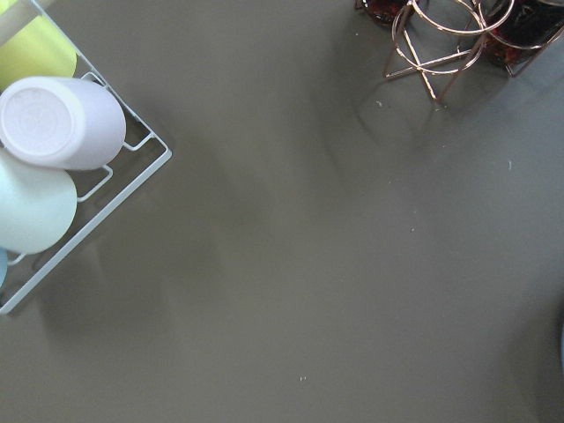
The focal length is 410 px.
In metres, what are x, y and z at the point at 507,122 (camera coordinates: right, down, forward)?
(0.241, -0.098, 0.438)

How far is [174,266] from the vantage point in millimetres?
414

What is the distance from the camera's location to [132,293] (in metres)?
0.409

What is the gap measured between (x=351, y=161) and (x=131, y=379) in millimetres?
307

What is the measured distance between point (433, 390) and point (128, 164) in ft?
1.245

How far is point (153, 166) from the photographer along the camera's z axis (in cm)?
44.1

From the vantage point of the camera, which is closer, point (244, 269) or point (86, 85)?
point (86, 85)

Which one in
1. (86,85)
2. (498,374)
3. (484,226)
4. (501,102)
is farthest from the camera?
(501,102)

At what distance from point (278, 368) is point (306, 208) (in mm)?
159

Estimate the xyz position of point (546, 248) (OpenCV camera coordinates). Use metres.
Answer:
(0.261, 0.034, 0.404)

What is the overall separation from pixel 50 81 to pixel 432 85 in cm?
37.0

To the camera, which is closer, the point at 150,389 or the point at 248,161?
the point at 150,389

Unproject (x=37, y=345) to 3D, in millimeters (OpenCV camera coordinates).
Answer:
(-240, 129, 400)

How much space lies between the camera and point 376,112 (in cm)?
44.7

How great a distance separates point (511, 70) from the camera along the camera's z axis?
17.62 inches

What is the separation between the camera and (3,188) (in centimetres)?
28.5

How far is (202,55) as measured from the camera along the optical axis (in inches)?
18.62

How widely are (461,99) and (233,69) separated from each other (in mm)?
254

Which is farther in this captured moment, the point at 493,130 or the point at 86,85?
the point at 493,130

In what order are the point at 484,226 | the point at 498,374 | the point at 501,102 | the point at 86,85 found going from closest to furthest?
1. the point at 86,85
2. the point at 498,374
3. the point at 484,226
4. the point at 501,102

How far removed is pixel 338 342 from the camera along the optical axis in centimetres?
39.0

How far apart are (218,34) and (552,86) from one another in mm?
378

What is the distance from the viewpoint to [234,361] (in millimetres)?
389
